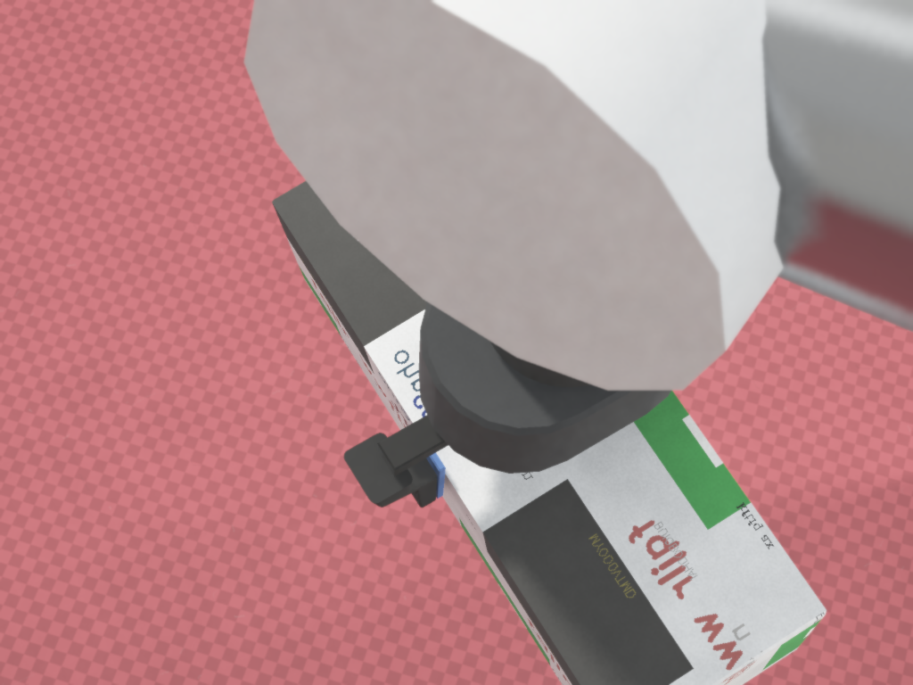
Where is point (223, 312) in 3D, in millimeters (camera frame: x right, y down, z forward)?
(-220, -28, 1614)

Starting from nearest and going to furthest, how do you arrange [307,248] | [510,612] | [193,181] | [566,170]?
[566,170], [307,248], [510,612], [193,181]

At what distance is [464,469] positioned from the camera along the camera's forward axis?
50.2cm

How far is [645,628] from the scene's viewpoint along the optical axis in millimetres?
484

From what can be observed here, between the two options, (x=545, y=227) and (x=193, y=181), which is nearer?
(x=545, y=227)

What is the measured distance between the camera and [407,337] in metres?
0.52

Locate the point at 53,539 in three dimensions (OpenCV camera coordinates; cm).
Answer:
(-35.6, 17.4, 151.3)

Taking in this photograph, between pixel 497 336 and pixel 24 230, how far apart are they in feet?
4.55

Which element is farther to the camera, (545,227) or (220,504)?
(220,504)

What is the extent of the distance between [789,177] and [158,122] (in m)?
1.49

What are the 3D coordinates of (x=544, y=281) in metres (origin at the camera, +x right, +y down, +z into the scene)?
(0.016, -0.011, 0.304)

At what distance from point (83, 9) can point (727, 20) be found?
5.233ft

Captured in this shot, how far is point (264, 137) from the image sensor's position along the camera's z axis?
1701 mm

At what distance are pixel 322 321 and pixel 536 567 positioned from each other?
1131 millimetres

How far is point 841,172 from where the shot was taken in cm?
26.4

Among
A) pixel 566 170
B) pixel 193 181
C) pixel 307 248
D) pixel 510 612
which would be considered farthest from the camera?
pixel 193 181

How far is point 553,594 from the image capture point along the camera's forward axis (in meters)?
0.49

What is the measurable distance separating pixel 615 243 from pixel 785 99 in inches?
1.39

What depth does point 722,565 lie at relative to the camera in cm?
48.8

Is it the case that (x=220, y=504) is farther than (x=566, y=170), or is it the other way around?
(x=220, y=504)

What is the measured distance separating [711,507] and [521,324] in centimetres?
18.7

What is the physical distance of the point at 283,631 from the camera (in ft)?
4.84

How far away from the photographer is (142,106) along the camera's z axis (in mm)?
1717
